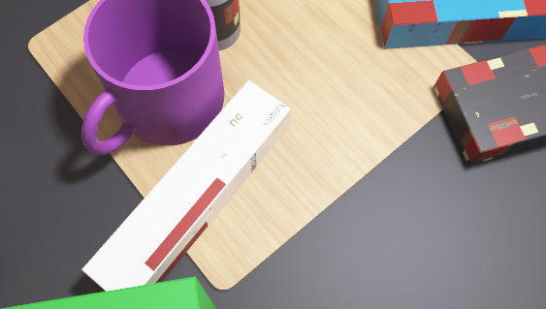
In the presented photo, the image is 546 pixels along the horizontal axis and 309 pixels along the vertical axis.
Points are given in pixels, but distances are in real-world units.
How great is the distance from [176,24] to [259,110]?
94 millimetres

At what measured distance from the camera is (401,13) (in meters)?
0.455

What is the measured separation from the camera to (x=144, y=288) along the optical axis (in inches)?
8.43

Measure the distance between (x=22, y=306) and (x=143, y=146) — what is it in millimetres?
249

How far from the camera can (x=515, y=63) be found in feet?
1.479

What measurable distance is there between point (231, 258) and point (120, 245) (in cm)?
8.0

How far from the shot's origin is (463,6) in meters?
0.458

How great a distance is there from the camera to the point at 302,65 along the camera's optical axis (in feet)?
1.574

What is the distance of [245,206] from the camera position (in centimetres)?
43.7

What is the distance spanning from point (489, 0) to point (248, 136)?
0.218m

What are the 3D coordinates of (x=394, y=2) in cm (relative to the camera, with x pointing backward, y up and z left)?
(-45.8, 11.9, -9.4)

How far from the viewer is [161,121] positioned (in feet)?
1.344

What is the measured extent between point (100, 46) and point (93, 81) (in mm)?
73

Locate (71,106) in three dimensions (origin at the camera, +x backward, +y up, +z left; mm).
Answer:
(-467, 39, 162)

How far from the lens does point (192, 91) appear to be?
1.273ft

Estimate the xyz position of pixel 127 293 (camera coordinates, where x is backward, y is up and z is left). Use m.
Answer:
(-0.213, -0.050, 0.052)

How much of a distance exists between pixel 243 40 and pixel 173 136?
10.9 centimetres

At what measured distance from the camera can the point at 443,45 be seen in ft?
1.597
